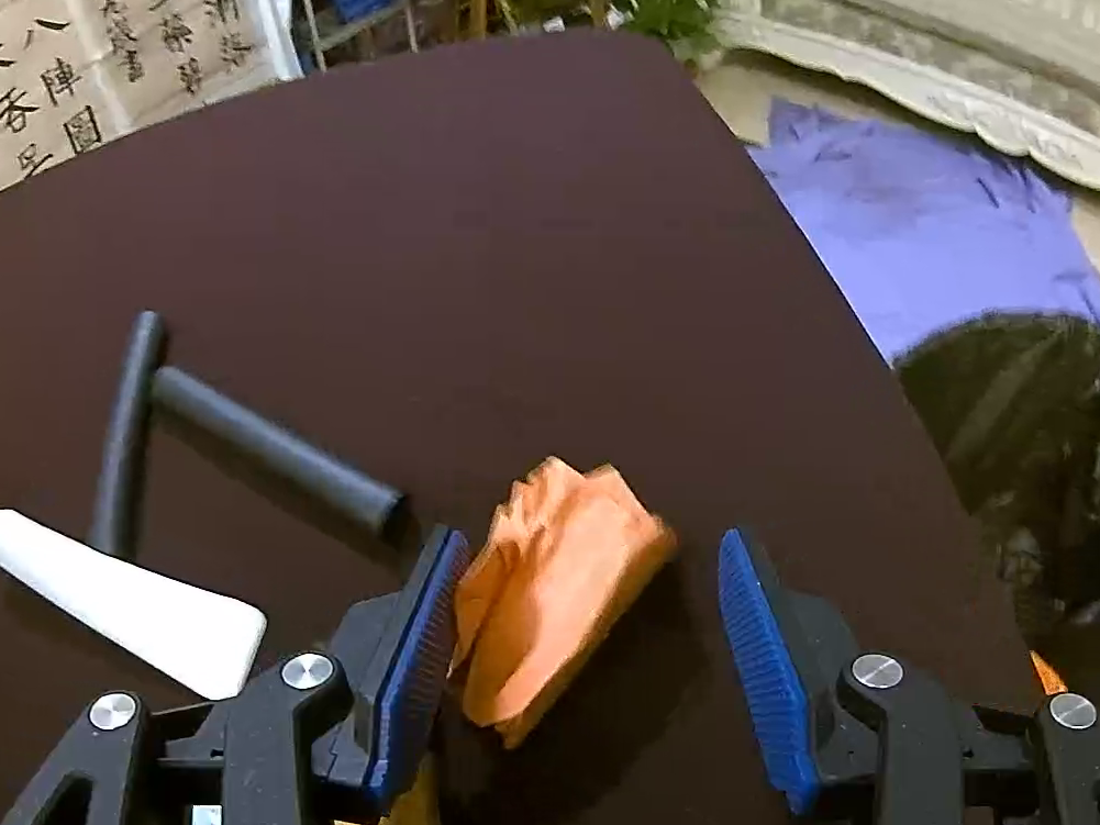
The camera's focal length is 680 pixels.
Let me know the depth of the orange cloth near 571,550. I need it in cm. 11.9
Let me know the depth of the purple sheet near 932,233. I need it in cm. 115.5
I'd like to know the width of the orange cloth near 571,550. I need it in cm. 2.7
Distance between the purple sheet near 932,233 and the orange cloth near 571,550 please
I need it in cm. 125.5
